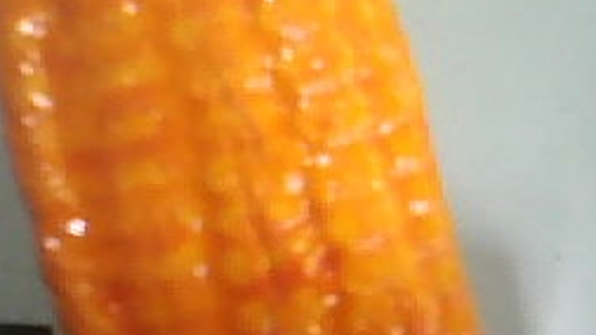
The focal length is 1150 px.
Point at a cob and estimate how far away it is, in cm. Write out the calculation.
Location: (210, 95)
Edges: (56, 301), (442, 194)
Apparent span = √((442 − 56)² + (301 − 194)²) = 401 px
Actual span ≈ 3.6 cm
Distance from the camera = focal length × actual span / apparent span = 1150 × 3.6 / 401 = 10.3 cm
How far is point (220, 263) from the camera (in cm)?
9.9
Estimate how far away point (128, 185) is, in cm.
9.8
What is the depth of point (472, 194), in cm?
14.4
